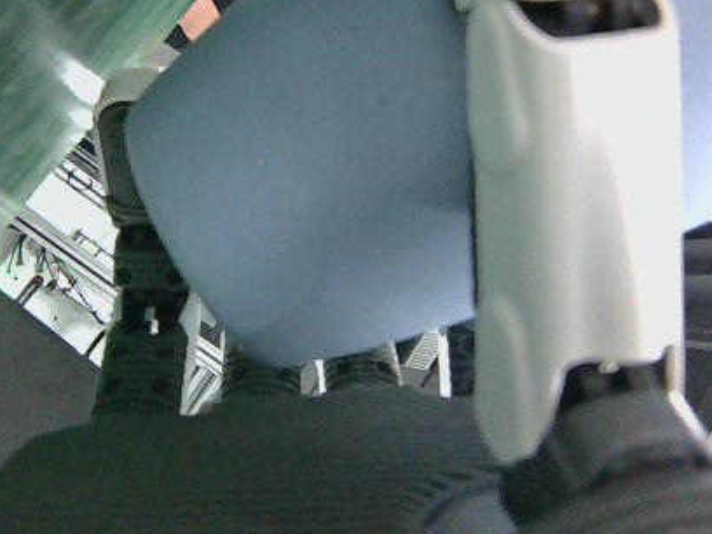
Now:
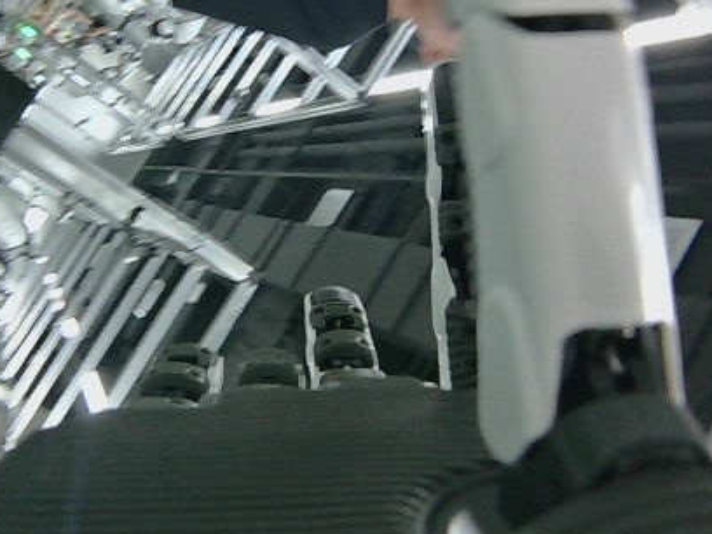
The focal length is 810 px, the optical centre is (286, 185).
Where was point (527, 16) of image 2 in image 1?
moved
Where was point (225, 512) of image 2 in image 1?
on the gripper
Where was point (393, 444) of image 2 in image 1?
on the gripper
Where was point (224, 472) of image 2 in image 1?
on the gripper
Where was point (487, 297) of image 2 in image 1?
on the gripper
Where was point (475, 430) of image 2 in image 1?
on the gripper
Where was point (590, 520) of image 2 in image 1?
on the gripper
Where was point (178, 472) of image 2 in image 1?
on the gripper
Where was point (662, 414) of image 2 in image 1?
on the gripper
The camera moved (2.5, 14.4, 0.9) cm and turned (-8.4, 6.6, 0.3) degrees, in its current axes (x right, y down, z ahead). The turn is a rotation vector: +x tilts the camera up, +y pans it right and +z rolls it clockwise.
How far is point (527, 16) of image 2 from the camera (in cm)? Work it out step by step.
In image 1: it moved, so can't triangulate
Depth ≈ 10.9 cm
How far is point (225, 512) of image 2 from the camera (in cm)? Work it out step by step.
In image 1: it moves with the camera, so can't triangulate
Depth ≈ 9.2 cm
